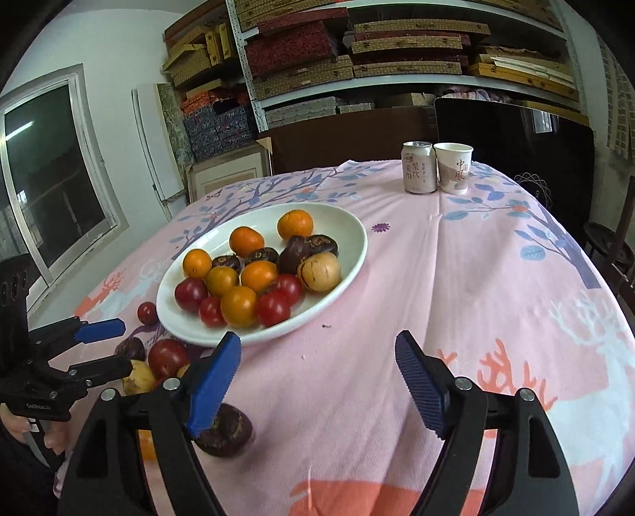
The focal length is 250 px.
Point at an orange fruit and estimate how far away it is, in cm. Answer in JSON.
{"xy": [296, 221], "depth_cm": 29.9}
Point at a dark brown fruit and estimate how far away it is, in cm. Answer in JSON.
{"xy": [318, 242], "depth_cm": 27.0}
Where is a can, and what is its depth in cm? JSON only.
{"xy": [417, 156], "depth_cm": 36.1}
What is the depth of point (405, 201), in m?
0.384
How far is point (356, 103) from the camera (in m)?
1.062
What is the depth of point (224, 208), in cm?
55.7
